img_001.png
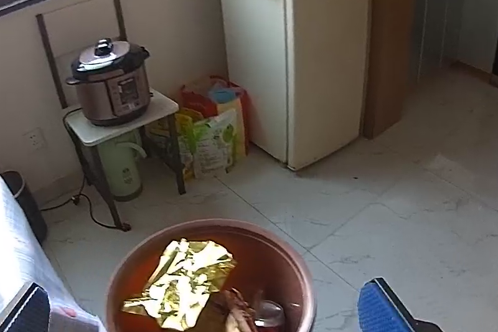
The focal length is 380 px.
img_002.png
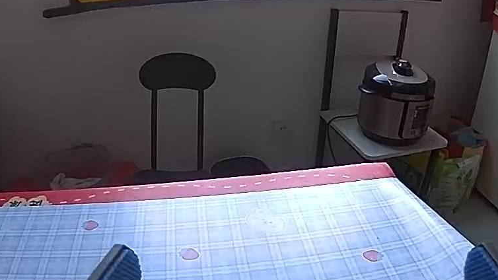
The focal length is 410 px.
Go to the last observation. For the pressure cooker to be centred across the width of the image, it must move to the left.
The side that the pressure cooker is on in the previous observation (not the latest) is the left.
